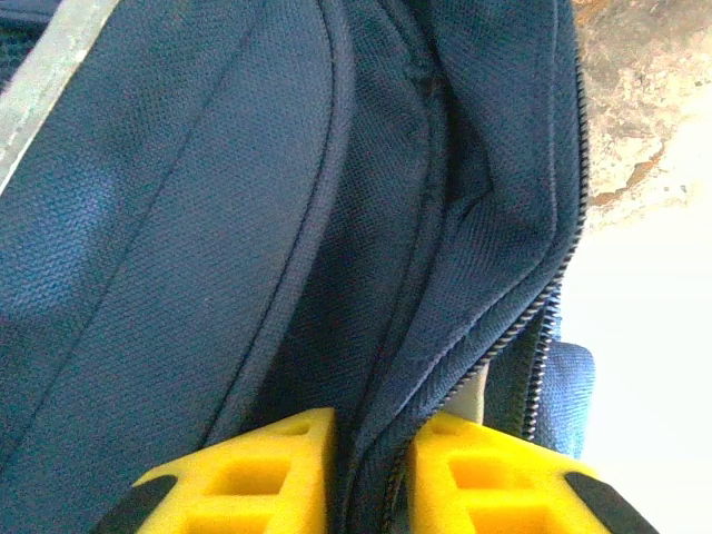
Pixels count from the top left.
Q1. Camera-to-bag seen at [223, 223] range?
[a] 1.9 inches
[b] 3.1 inches
A1. [b] 3.1 inches

Q2. Camera-to-spot at [656, 454] range?
[a] 1.5 inches
[b] 6.1 inches
[c] 3.0 inches
A2. [b] 6.1 inches

Q3. Camera-to-spot at [575, 389] range?
[a] 6.6 inches
[b] 4.2 inches
A3. [b] 4.2 inches

